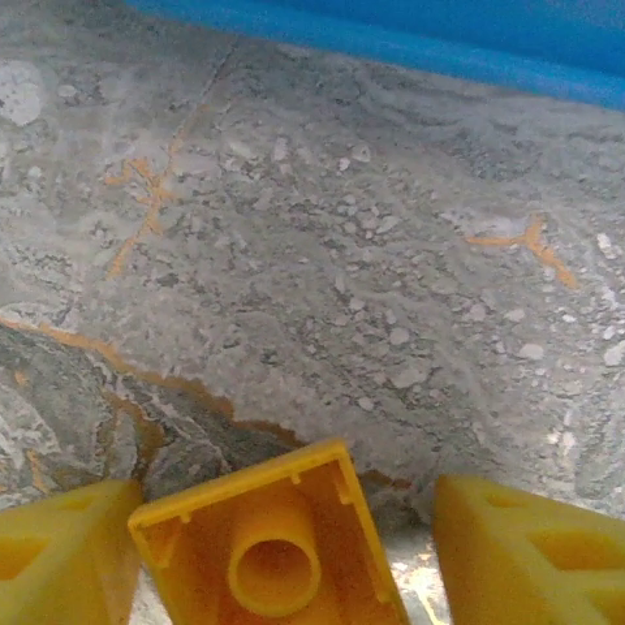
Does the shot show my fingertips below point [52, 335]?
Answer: yes
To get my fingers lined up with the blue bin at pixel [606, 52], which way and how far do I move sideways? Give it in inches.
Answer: right by 2.1
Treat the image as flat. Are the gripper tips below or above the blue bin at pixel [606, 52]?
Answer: below
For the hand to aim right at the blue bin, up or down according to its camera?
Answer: up
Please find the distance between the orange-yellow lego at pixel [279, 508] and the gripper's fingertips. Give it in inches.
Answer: 0.7
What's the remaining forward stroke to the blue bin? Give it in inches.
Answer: 1.1
